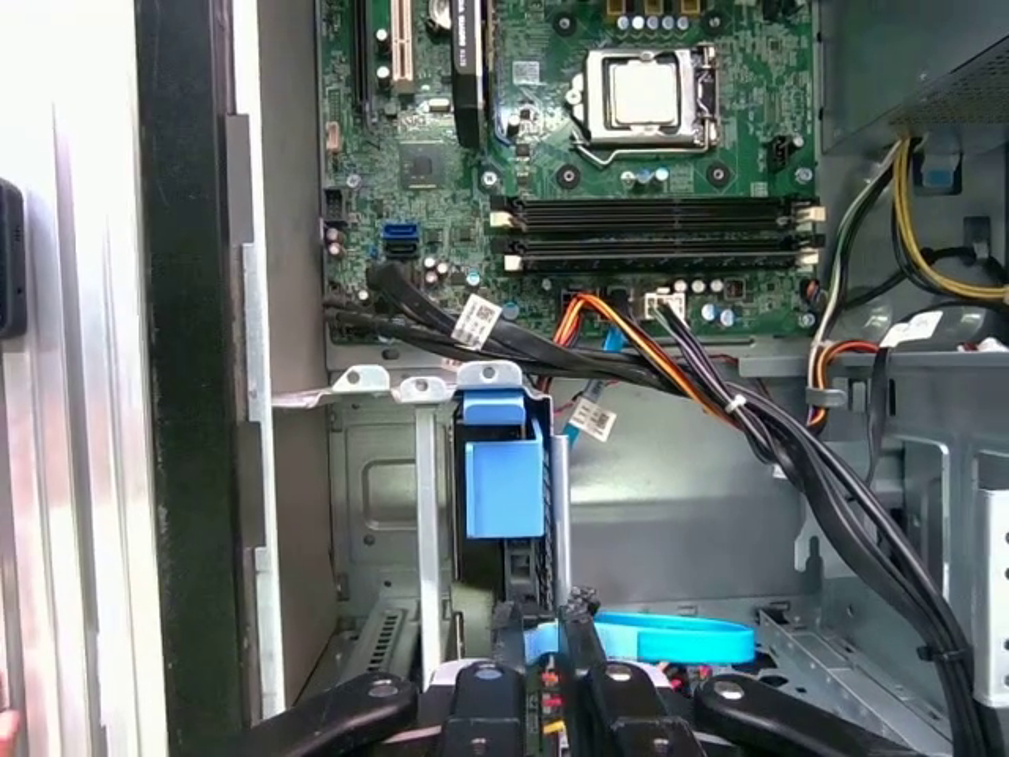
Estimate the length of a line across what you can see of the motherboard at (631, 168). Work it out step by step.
True size ≈ 24.6 cm
Edge pixels: (325, 168), (815, 168)
Size in the image = 815 - 325 = 490 px
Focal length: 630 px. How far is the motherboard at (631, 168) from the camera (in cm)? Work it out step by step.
Distance = focal length · true size / size in the image = 630 · 24.6 / 490 = 31.6 cm
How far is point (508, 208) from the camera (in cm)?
29.6
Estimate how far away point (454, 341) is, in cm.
24.7
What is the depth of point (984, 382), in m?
0.211
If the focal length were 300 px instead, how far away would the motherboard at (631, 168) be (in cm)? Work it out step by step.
Distance = focal length · true size / size in the image = 300 · 24.6 / 490 = 15.1 cm
